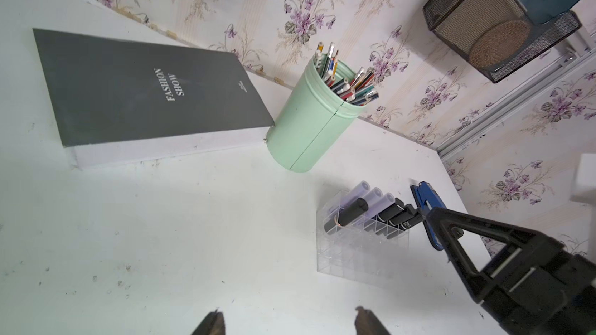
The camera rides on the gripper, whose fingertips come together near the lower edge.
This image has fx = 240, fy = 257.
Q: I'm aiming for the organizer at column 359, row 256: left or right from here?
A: Right.
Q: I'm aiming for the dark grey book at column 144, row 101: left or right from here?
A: Left.
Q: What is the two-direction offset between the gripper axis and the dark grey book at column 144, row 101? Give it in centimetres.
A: You'd move 18.9 cm to the left and 3.9 cm up.
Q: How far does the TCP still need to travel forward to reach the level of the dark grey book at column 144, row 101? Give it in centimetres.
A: About 25.9 cm.
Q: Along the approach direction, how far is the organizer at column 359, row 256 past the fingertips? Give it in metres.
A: 0.253 m or so.
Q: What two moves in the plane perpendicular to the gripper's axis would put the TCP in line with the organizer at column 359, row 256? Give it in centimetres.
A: The sideways and vertical offset from the gripper's axis to the organizer at column 359, row 256 is 11.5 cm to the right and 19.8 cm down.
